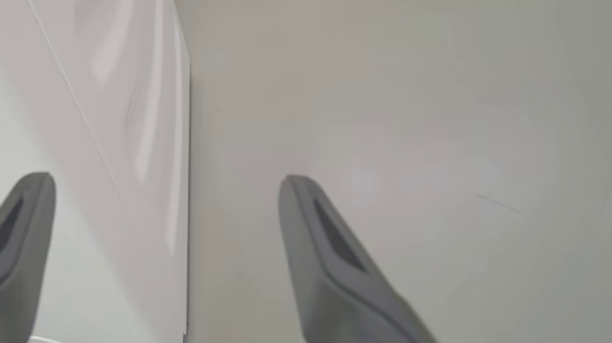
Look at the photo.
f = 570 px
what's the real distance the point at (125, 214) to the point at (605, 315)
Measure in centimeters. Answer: 36
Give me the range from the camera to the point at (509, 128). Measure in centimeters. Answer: 62
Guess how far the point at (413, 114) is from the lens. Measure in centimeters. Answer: 64
